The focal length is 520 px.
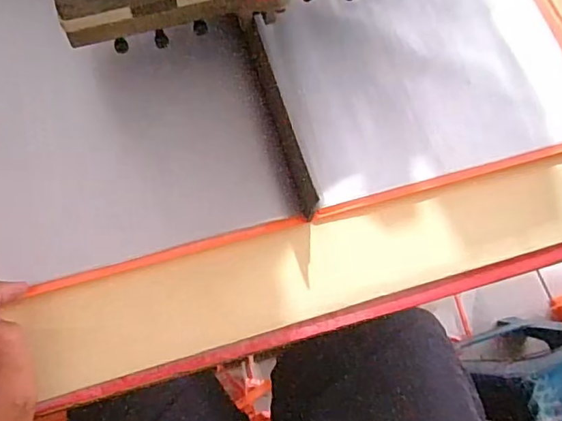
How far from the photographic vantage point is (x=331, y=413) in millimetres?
490

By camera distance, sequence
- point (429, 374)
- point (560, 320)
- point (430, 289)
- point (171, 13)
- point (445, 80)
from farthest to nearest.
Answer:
point (560, 320) > point (429, 374) > point (445, 80) > point (430, 289) > point (171, 13)

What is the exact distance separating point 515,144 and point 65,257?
0.334 metres

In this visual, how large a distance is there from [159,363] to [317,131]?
0.200m

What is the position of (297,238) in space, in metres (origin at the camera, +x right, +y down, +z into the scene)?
(0.011, 0.020, 0.369)

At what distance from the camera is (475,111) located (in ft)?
1.330

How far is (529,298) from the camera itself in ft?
3.986

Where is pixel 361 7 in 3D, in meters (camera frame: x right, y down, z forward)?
(0.064, -0.165, 0.431)

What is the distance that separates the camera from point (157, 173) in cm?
38.5

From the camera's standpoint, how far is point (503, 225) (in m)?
0.386

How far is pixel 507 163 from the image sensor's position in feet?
1.302

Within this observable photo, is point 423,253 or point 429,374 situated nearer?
point 423,253

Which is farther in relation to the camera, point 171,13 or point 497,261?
point 497,261

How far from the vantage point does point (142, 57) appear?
1.311 feet

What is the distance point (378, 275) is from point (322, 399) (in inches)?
7.43

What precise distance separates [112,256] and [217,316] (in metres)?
0.086

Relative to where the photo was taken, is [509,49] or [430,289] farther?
[509,49]

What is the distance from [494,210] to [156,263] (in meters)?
0.244

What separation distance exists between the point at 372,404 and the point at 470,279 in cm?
17.4

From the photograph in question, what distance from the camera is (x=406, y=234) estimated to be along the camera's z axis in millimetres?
377

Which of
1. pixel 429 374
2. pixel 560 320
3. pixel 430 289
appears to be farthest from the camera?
pixel 560 320

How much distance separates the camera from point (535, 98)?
0.409 meters

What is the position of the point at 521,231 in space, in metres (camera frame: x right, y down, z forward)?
(0.168, 0.015, 0.386)
